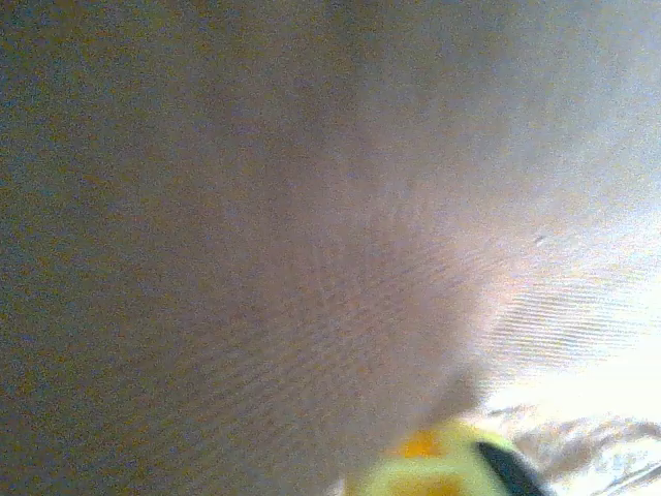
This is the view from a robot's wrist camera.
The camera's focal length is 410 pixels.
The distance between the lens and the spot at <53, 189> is 63 mm.
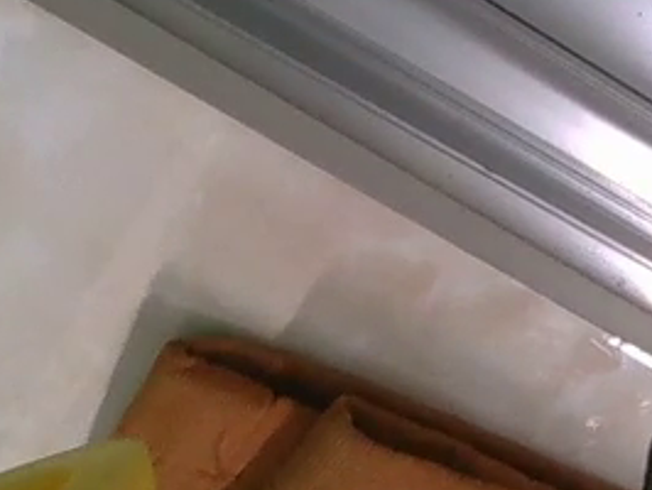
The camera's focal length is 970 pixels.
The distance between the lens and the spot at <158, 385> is 152 mm.
